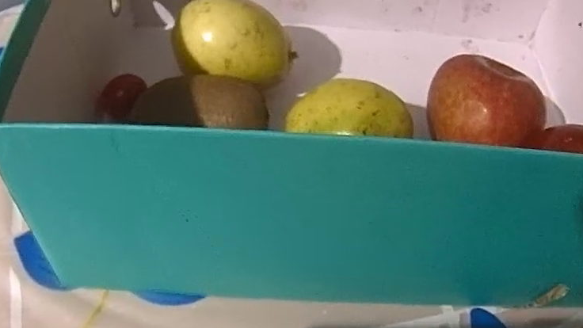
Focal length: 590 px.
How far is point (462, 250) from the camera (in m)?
0.22
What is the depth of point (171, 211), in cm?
21.5
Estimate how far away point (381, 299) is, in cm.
25.8
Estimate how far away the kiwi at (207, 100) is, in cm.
30.0
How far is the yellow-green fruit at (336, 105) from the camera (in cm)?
27.4
